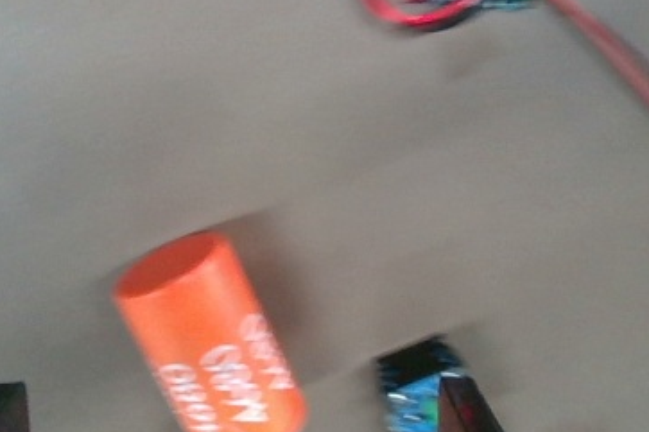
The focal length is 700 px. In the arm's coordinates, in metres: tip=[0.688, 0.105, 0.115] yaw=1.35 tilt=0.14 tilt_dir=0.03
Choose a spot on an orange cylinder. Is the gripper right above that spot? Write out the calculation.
Orange cylinder: pixel (187, 300)
Going straight down, the gripper lands at: (245, 219)
Error right in the picture ≈ -0.021 m
Error up in the picture ≈ -0.015 m
Picture right, in the arm's axes = (cos(yaw), sin(yaw)) = (cos(1.35), sin(1.35)) = (0.219, 0.976)
Picture up, in the arm's axes = (-sin(yaw), cos(yaw)) = (-0.976, 0.219)
Move = error right · picture right + error up · picture up = -0.021 · (0.219, 0.976) + (-0.015) · (-0.976, 0.219) = (0.010, -0.024) m
Goal = tip + move = (0.688, 0.105) + (0.010, -0.024) = (0.698, 0.081) m
Distance to move = √(0.010² + (-0.024)²) = 0.026 m
Lined up (within 0.02 m)? 0.026 ≥ 0.02, so no
